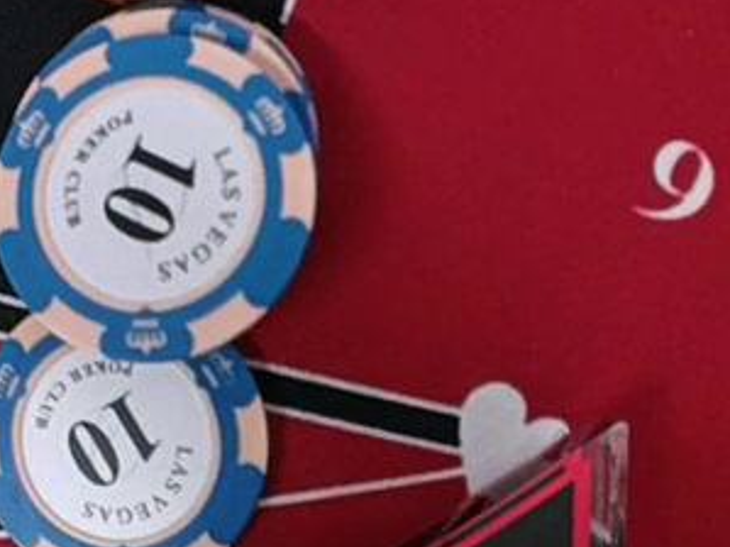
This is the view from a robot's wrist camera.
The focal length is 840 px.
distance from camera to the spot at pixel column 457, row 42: 4 inches
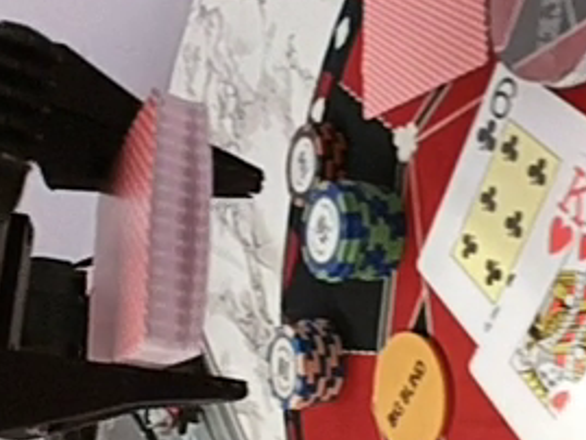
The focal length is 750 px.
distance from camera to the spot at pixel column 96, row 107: 8 inches
